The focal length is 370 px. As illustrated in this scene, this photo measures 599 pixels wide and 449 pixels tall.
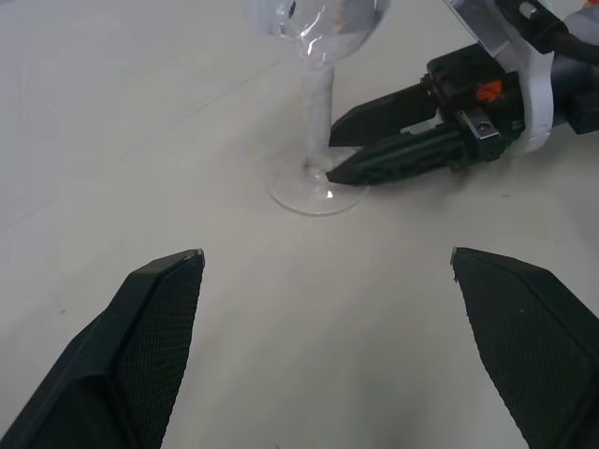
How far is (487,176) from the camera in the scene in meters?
0.251

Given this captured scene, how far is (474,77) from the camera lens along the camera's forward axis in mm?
206

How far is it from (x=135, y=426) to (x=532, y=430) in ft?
0.239

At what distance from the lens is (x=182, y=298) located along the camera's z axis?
0.085 metres

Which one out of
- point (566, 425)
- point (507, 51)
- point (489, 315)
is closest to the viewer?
point (566, 425)

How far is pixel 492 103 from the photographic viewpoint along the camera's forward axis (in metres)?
0.200

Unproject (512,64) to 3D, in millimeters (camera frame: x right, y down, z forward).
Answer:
(111, -85, 191)

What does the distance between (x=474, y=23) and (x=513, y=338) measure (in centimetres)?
17.7

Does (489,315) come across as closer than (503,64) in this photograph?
Yes

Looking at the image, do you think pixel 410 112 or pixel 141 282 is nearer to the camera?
pixel 141 282

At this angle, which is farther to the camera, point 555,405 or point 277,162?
point 277,162

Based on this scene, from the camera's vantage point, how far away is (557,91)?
0.195 metres

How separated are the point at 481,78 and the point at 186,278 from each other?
0.196 m

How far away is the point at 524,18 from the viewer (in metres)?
0.163

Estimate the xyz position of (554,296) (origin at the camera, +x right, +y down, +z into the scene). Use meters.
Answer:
(0.047, 0.013, 0.068)

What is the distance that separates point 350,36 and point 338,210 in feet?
0.365

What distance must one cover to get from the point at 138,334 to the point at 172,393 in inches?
0.84

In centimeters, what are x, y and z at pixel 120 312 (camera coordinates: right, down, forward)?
(-3.2, 1.5, 6.6)

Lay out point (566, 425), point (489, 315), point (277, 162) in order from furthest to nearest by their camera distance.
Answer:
point (277, 162), point (489, 315), point (566, 425)

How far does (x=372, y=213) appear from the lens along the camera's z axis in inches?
9.46

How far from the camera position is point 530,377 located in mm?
70

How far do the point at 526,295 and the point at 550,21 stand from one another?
0.485 feet

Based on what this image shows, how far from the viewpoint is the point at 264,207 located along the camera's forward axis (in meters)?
0.255
